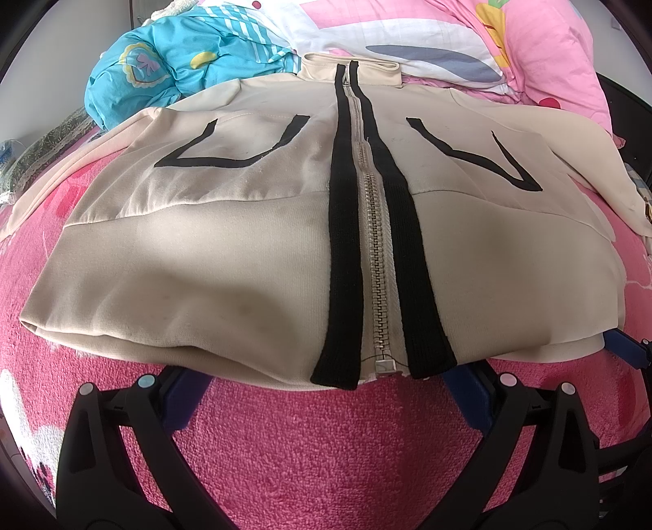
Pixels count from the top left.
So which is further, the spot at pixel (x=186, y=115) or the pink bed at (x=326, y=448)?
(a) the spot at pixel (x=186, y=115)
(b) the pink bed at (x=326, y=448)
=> a
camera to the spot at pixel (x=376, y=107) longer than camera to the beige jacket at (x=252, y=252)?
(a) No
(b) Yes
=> b
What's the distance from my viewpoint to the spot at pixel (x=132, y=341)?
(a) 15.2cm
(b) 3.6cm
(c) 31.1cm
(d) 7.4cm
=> d
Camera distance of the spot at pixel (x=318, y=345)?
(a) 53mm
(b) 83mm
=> b
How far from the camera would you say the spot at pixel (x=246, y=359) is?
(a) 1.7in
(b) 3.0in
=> b
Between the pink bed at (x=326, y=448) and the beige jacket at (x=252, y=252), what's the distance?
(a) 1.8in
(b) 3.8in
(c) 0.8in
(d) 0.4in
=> b
